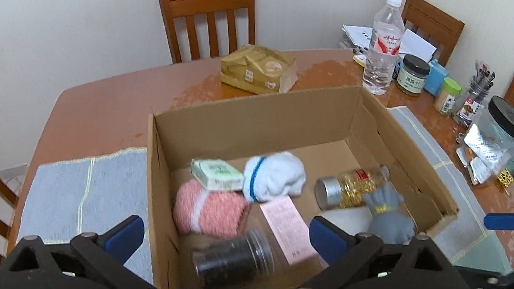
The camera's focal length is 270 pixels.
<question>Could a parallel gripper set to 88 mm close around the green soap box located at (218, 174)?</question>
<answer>Yep.</answer>
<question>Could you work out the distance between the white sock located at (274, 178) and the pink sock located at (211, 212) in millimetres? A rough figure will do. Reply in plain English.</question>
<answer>Going straight from the white sock located at (274, 178) to the pink sock located at (211, 212) covers 81 mm.</answer>
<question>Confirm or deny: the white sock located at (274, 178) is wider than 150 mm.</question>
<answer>Nope.</answer>
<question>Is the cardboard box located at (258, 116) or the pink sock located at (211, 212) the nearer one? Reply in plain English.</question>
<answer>Weighing the cardboard box located at (258, 116) against the pink sock located at (211, 212) for camera distance, the nearer is the pink sock.</answer>
